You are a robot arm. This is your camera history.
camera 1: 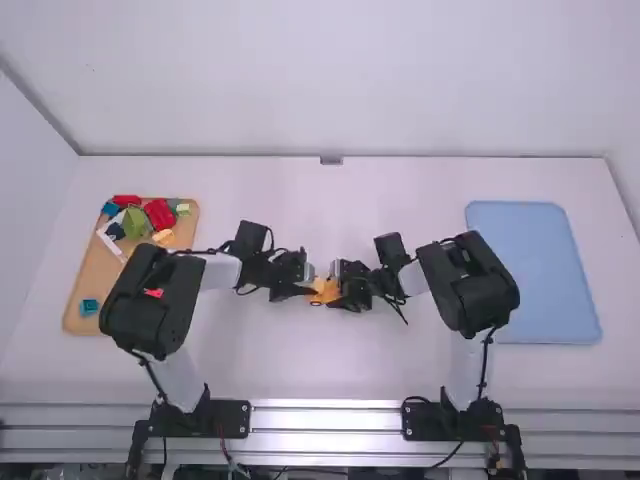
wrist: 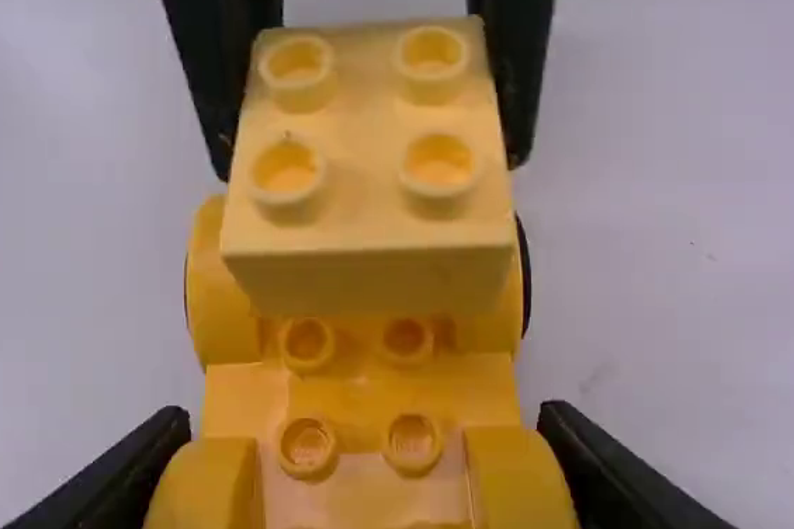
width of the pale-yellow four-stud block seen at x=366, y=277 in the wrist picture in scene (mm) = 32
